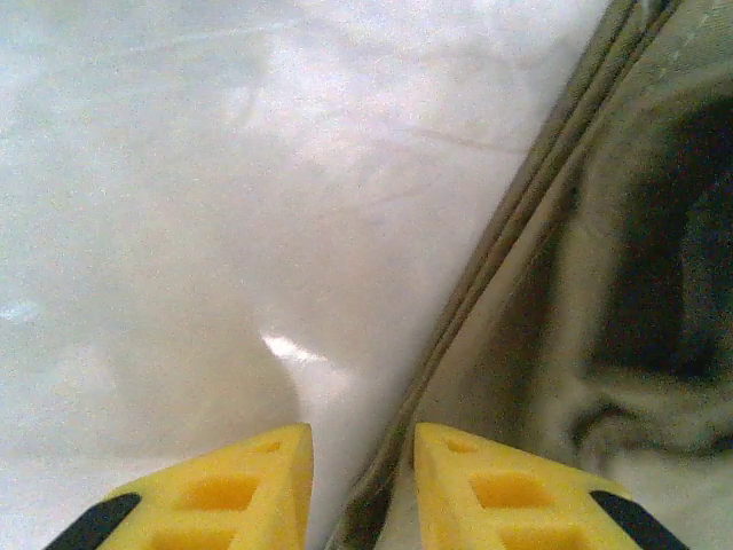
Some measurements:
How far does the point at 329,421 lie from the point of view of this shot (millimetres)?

100

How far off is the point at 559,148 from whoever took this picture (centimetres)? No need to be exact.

8

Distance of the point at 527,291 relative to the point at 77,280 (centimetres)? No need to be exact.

8

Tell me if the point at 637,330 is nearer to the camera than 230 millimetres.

yep

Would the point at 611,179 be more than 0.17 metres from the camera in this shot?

nope

